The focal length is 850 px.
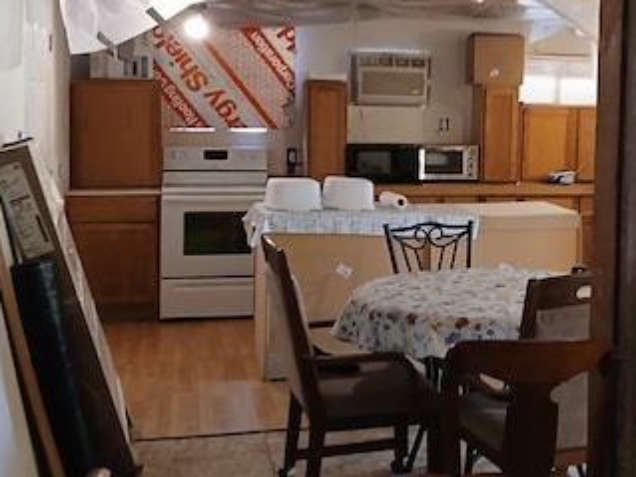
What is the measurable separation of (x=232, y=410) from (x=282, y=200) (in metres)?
1.15

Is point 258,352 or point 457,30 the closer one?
point 258,352

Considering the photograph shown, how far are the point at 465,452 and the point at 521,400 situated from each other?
167cm

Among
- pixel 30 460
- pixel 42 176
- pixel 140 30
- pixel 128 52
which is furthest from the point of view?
pixel 128 52

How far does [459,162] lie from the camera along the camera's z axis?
6508 millimetres

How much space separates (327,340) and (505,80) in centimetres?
291

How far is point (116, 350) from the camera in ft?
17.6

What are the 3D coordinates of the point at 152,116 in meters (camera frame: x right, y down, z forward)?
(-1.17, -0.87, 6.15)

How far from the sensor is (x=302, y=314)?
3181mm

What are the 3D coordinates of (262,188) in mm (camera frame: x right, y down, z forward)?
(-391, -364, 6165)

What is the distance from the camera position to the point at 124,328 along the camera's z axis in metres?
5.90

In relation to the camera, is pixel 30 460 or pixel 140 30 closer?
pixel 30 460

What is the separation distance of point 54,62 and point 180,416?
248cm

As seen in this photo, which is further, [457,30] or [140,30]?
[457,30]

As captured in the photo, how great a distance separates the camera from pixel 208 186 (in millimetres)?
6161

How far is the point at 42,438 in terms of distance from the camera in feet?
10.5

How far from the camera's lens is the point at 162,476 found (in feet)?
11.7

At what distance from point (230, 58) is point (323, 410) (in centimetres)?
404

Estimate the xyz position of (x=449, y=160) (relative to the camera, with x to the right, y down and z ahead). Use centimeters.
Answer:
(102, -60, 650)

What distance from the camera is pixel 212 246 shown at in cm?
596

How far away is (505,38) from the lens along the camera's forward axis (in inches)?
258

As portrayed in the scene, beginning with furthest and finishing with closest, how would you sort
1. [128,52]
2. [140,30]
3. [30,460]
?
[128,52], [140,30], [30,460]

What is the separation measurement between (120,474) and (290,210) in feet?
5.73
